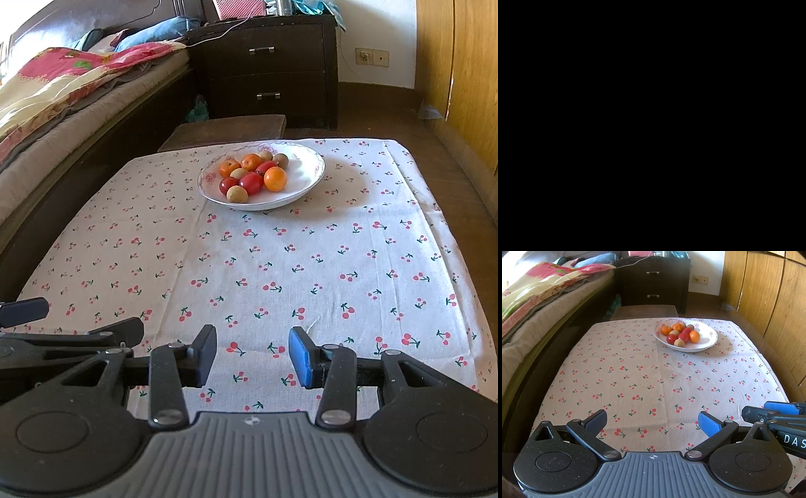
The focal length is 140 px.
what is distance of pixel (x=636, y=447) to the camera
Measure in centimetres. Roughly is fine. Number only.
20
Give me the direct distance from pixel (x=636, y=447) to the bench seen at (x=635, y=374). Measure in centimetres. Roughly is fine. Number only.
16
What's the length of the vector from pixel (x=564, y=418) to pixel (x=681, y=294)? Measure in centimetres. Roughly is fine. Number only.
112
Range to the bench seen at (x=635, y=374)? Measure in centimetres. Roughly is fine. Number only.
31
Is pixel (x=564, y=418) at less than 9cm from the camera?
no
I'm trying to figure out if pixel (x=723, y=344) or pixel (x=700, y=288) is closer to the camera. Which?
pixel (x=723, y=344)
